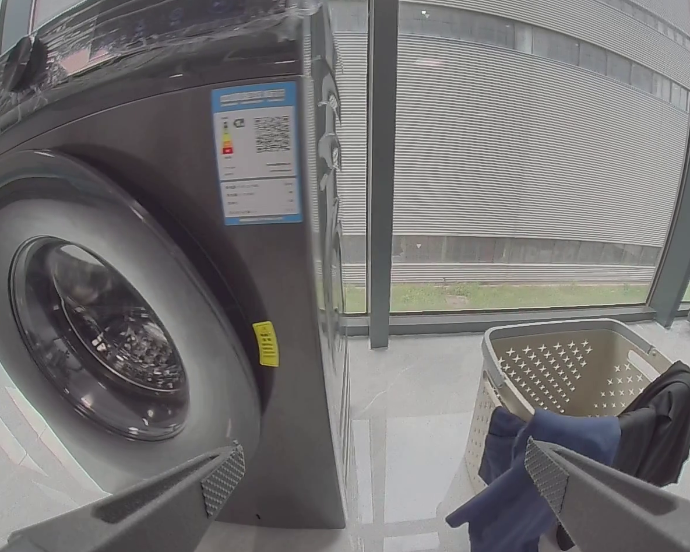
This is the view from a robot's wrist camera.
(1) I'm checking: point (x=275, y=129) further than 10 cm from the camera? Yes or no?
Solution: yes
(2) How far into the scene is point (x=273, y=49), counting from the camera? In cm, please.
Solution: About 19.1 cm.
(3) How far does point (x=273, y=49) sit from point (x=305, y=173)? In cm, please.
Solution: Roughly 9.7 cm in a straight line.
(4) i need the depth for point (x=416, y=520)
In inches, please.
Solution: 19.4 in or so.
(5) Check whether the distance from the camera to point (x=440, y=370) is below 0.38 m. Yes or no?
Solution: no
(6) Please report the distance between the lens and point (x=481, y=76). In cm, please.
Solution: 83.5 cm.
